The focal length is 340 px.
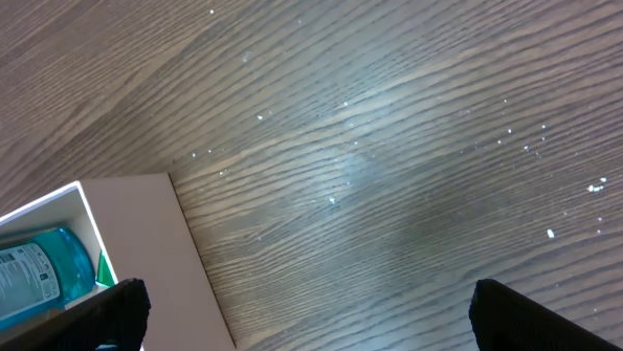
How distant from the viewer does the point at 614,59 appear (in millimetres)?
248

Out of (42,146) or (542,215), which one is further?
(42,146)

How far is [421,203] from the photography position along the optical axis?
0.283 m

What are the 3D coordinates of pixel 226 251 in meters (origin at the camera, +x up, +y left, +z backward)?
(-0.073, 0.082, -0.325)

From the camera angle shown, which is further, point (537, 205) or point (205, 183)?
point (205, 183)

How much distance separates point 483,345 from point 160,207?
28.0 centimetres

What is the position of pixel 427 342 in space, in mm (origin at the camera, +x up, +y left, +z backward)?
(-141, -99, -289)

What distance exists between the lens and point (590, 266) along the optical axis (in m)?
0.259

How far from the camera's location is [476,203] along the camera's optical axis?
274 mm

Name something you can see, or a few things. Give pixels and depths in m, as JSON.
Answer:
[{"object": "mouthwash bottle", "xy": [20, 275], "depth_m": 0.291}]

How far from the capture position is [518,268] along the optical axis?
27.0 centimetres

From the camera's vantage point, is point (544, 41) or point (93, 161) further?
point (93, 161)

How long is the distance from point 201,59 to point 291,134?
0.376 feet

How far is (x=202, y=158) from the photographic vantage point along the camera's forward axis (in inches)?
12.80

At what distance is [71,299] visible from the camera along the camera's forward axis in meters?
0.336

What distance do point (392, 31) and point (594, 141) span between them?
0.568ft

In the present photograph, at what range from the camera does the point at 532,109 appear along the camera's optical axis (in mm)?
261

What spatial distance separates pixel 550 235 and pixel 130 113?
39.2 centimetres
